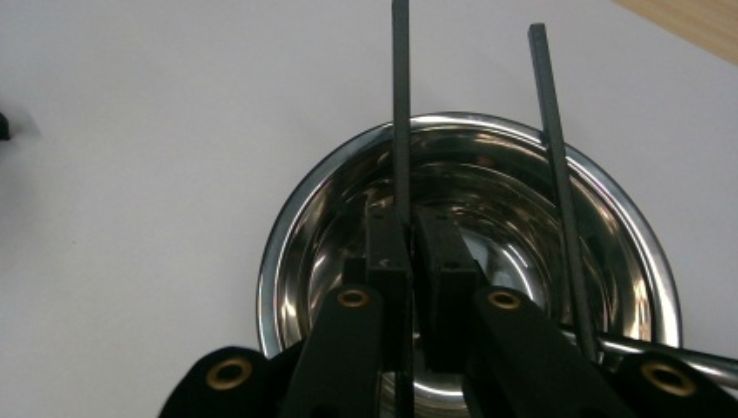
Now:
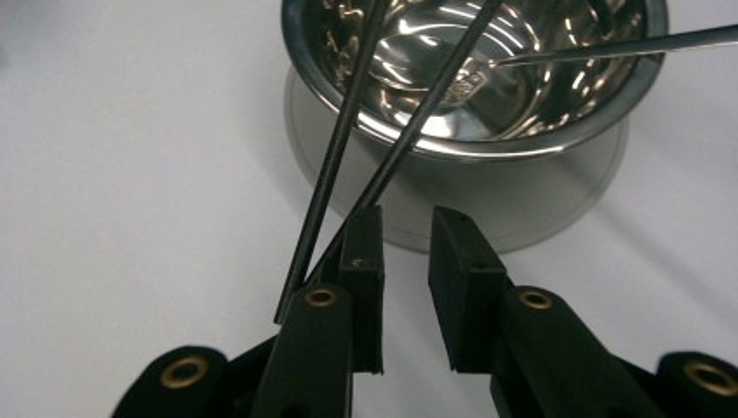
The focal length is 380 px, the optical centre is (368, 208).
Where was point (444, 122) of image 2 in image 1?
hidden
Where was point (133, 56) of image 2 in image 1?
[114, 275]
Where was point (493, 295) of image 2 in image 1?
on the gripper
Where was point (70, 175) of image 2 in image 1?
out of view
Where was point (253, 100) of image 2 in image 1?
[238, 329]
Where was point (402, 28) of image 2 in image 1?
hidden
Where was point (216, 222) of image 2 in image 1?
out of view
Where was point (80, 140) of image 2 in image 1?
[60, 386]
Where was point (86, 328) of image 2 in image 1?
out of view
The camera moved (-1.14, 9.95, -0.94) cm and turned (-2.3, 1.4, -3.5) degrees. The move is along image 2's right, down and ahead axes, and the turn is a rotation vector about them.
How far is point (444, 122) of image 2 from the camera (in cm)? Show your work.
Same point in image 1: hidden, so can't triangulate
Depth ≈ 17.2 cm
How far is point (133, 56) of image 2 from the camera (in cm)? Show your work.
Same point in image 1: (114, 275)
Lens distortion: small
Without the rotation = (114, 275) rotated by (2.3, -1.4, 3.5) degrees = (99, 244)
Disparity in y = 244 − 56 = 188 px
Pixels from centre = 244 − 208 = 36 px
Depth = (focal length × move down − pixels from centre × move ahead) / disparity = (380 × 9.95 − 36 × (-0.94)) / 188 = (3781 − (-33.84)) / 188 = 3814.84 / 188 = 20.3 cm
